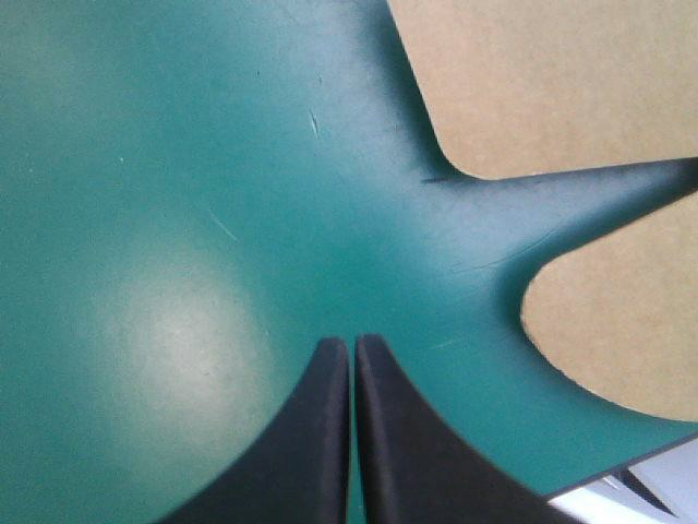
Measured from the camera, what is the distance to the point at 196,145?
21.3 centimetres

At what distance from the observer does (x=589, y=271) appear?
0.201 meters

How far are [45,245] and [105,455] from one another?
0.292 ft

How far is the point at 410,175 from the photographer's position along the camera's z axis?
0.684ft

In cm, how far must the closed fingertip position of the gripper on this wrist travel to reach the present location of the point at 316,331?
9.5

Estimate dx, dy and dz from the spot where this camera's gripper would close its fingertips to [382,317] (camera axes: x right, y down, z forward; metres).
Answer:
(0.013, 0.001, 0.092)

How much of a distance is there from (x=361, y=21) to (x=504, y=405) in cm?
15.8

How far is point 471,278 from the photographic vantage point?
0.686 ft

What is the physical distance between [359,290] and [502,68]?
99 millimetres

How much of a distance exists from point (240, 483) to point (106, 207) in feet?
0.577

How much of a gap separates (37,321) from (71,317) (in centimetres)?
1.4

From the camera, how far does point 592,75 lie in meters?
0.197

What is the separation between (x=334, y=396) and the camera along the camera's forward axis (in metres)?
0.090

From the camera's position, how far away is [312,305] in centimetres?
21.4

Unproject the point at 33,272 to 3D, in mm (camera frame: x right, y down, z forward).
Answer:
(-126, 15, 220)

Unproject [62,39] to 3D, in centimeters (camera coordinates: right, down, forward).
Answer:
(-11.1, -7.7, 21.4)

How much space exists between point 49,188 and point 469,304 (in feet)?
0.566

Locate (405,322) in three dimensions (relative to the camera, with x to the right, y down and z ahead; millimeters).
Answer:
(24, 34, 212)

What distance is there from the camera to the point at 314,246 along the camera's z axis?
21.2 cm

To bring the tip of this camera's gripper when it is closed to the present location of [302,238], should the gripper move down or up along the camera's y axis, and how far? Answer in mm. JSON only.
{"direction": "up", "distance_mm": 30}

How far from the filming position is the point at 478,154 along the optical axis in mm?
202

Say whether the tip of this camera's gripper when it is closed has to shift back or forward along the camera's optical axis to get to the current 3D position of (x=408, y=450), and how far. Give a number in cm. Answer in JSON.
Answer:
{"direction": "back", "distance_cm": 4.6}
